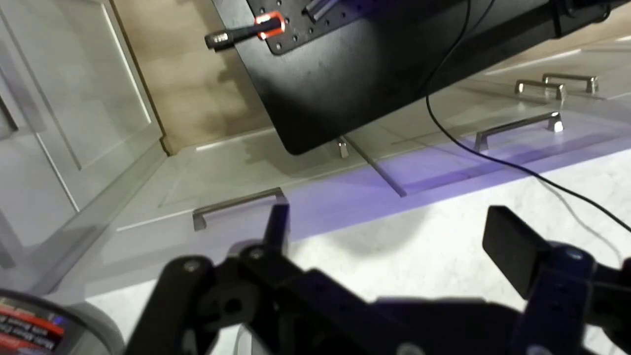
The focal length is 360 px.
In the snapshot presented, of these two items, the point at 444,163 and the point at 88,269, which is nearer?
the point at 88,269

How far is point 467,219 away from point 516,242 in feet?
1.101

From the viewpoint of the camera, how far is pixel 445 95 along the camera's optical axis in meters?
1.029

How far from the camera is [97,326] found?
41.2cm

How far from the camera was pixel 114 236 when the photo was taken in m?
0.604

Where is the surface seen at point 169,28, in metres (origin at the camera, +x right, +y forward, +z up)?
(-0.492, 1.199, 0.497)

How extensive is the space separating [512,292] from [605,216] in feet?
0.512

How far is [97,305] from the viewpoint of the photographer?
40.7 cm

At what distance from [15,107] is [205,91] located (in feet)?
2.545

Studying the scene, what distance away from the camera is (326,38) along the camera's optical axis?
1.757 feet

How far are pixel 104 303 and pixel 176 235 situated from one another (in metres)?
0.151

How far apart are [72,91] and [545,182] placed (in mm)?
822

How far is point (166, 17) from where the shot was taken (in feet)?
3.897

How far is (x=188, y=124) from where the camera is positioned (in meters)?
1.297

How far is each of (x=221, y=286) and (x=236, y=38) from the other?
0.463 meters

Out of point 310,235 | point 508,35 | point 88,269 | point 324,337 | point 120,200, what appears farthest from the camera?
point 120,200

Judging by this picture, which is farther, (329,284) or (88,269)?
(88,269)

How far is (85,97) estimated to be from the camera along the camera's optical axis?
75.0cm

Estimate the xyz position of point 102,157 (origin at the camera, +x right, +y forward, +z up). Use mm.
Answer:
(-442, 742, 43)

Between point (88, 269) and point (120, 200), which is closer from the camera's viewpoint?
point (88, 269)

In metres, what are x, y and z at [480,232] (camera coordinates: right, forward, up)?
(0.206, 0.458, -0.068)

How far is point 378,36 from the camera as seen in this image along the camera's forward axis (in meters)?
0.547

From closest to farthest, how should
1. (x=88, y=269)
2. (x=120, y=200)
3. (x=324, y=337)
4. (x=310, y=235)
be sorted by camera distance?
(x=324, y=337), (x=310, y=235), (x=88, y=269), (x=120, y=200)
